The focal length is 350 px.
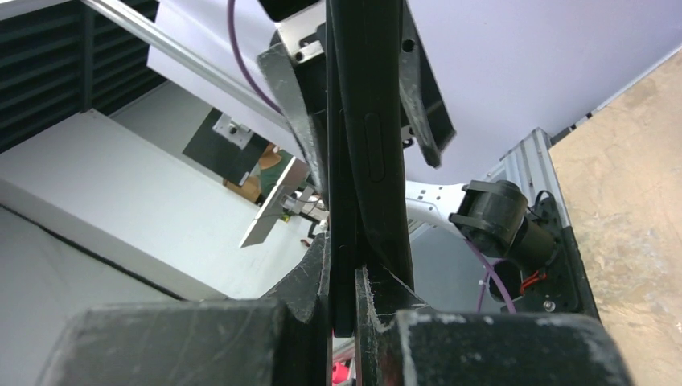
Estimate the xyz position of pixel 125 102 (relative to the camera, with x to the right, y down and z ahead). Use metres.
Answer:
(-2.041, -0.877, 3.183)

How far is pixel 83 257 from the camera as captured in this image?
244.9 centimetres

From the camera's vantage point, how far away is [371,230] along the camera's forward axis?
0.307 feet

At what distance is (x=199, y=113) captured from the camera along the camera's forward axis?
3457mm

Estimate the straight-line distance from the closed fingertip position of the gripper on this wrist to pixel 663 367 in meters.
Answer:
0.35

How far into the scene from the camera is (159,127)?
3166mm

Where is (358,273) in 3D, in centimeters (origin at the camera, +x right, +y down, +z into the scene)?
(0.3, 2.2, 10.0)

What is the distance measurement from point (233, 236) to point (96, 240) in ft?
3.09

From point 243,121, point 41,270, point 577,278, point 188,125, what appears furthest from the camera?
point 188,125

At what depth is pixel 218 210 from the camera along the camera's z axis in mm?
2931

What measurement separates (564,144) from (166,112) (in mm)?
3493

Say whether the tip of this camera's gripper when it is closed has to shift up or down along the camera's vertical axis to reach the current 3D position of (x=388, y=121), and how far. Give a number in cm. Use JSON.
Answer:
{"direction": "up", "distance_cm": 4.3}

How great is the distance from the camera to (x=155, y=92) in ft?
11.08

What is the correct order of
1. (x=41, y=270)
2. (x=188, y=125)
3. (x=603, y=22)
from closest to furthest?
1. (x=603, y=22)
2. (x=41, y=270)
3. (x=188, y=125)

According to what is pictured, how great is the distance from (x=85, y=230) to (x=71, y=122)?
0.96m

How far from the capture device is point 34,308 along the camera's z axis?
2.15 m

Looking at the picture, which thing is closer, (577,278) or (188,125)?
(577,278)

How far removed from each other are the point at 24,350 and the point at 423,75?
2.81 metres

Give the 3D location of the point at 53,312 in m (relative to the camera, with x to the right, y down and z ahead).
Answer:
(-1.864, 0.726, 2.186)

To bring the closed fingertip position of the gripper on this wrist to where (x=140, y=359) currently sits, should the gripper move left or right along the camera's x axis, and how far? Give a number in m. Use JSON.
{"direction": "left", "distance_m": 0.017}

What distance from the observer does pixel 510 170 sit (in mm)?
689

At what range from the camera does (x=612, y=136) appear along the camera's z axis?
19.93 inches

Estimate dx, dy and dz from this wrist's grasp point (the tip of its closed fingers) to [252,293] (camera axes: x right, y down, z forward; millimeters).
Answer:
(-719, 700, 2484)

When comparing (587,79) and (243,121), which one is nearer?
(587,79)

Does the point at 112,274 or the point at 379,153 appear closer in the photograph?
the point at 379,153

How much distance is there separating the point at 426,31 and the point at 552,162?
0.31 metres

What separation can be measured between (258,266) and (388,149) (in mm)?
2870
